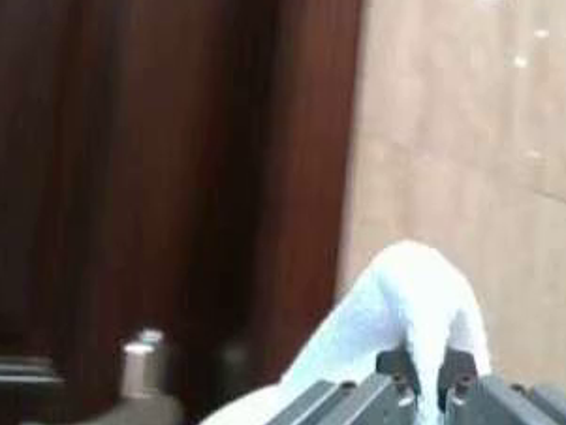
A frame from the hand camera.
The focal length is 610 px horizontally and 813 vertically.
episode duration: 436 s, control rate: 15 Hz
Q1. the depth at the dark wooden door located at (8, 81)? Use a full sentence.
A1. From the lens, the dark wooden door located at (8, 81) is about 0.545 m away.

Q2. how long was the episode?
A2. 436 s

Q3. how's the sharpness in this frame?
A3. Poor, mostly blurry

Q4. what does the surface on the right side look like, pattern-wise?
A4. It's beige with soft, blurry streaks and a faint seam line.

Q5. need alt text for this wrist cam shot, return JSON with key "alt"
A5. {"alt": "Blurry view of a gripper holding a white cloth near dark brown wood"}

